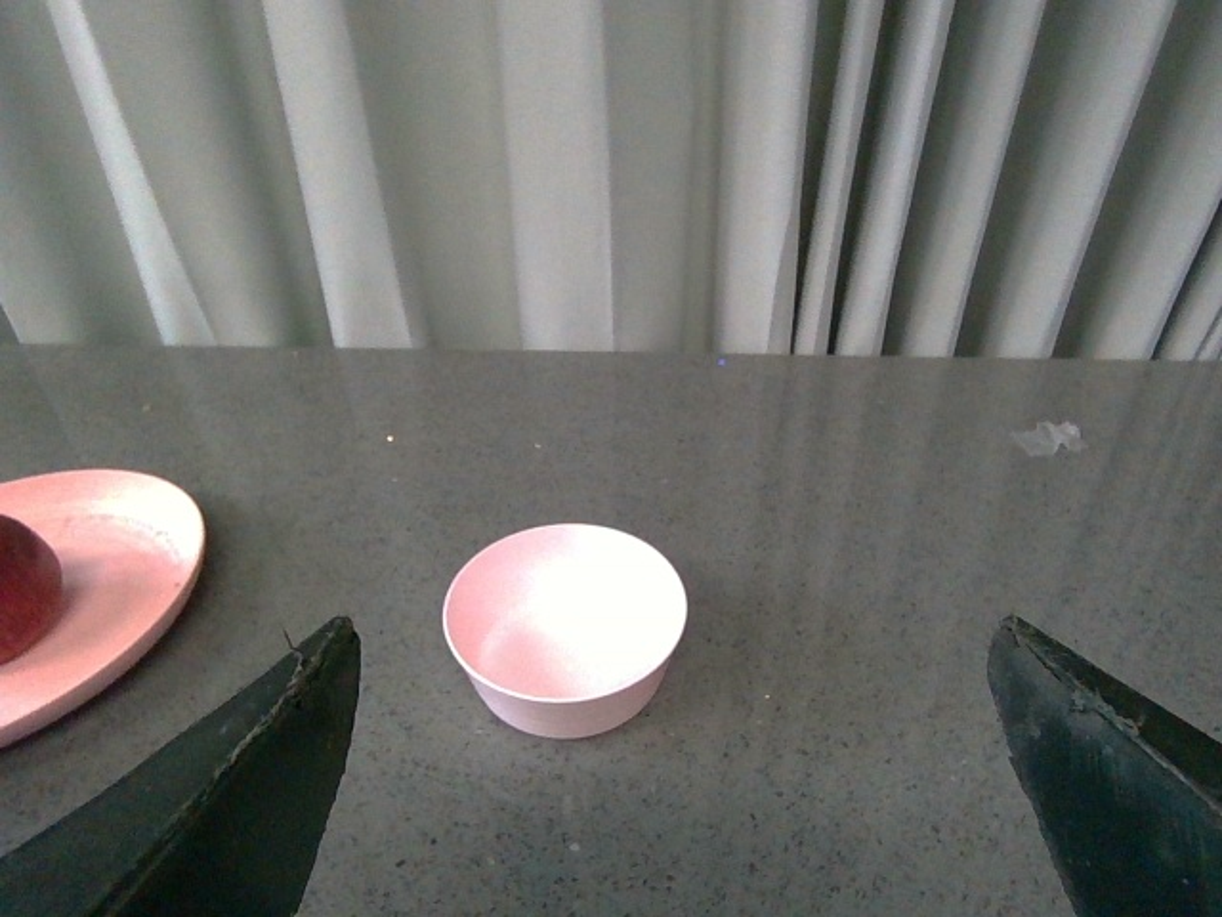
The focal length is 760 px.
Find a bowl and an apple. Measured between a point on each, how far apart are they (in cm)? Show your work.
Bowl: at (566, 627), depth ≈ 42.5 cm
Apple: at (23, 583), depth ≈ 39.7 cm
Offset in the image plane ≈ 28.6 cm
Depth offset = 42.5 - 39.7 = 2.8 cm
Straight-line distance = √(offset in the image plane² + depth offset²) = √(28.6² + 2.8²) = 28.7 cm
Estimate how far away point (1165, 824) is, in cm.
7.2
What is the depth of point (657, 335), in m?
0.73
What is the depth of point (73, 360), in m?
0.73
